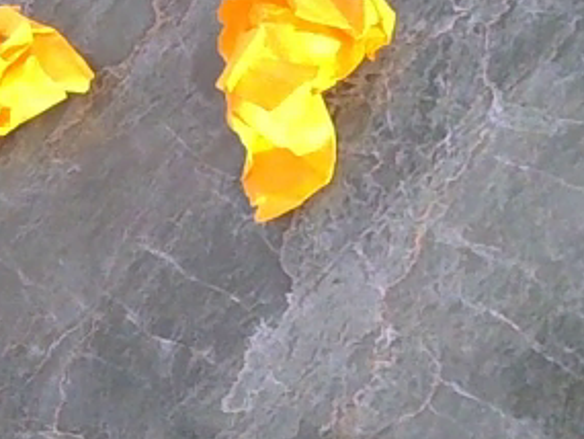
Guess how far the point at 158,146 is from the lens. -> about 17.7 cm
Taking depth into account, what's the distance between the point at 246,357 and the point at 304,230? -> about 2.8 cm
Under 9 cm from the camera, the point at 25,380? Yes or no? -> no
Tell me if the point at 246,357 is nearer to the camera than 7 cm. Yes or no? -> no
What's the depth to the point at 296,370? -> about 15.9 cm
